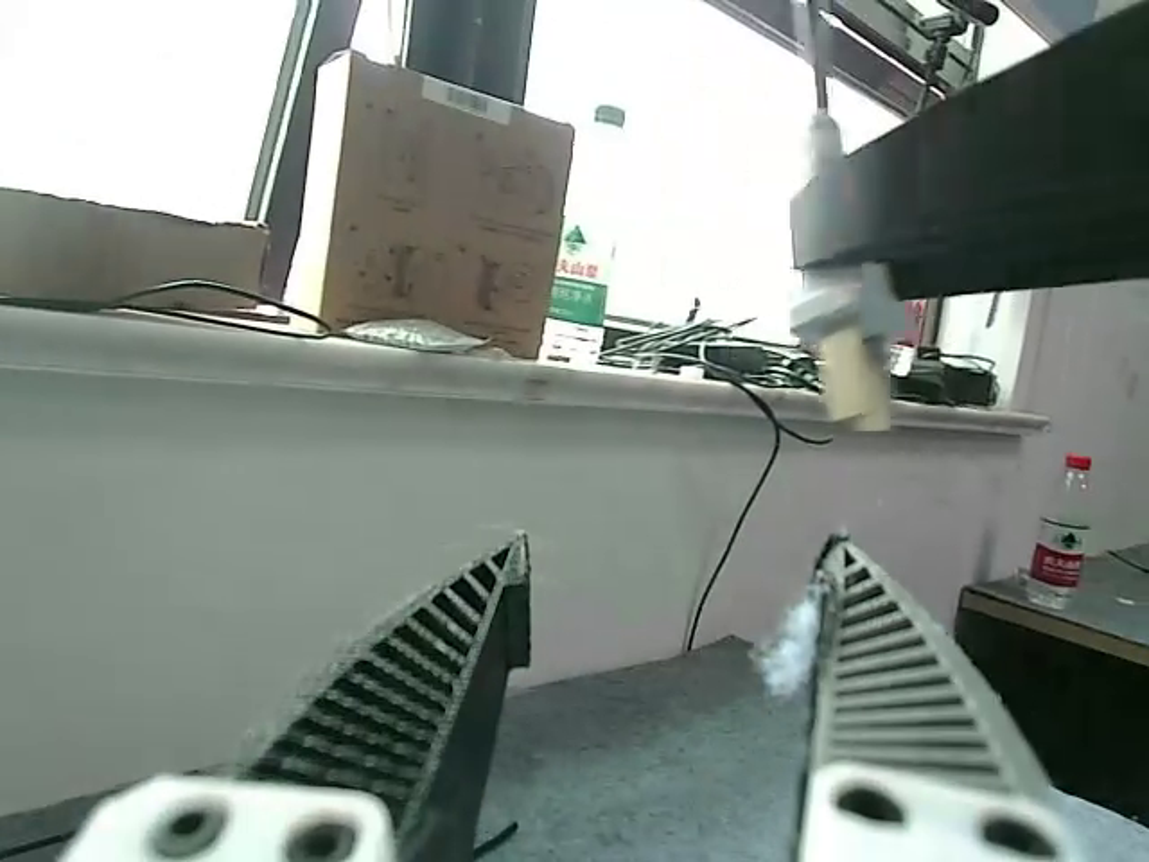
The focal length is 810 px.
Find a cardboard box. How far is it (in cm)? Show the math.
Position in the image: (429, 207)
Edge pixels: (308, 181), (560, 226)
Size in pixels = sqrt((560 - 308)^2 + (226 - 181)^2) = 256 px
True size: about 18.9 cm
Depth = focal length * true size / size in pixels = 810 * 18.9 / 256 = 59.8 cm
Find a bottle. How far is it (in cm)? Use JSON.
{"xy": [586, 252], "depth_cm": 73.5}
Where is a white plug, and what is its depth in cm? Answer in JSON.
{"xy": [839, 324], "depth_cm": 12.9}
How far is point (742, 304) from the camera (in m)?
1.290
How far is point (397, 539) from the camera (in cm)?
56.2
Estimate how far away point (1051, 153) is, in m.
0.100
